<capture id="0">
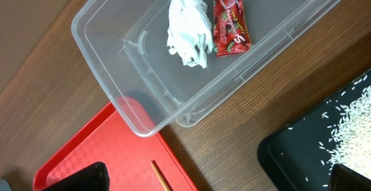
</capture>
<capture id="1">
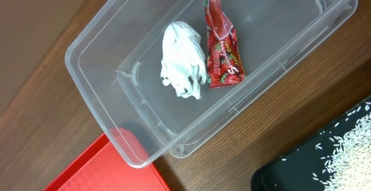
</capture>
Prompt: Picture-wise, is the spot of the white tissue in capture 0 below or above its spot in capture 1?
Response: above

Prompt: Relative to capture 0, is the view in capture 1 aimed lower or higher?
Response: higher

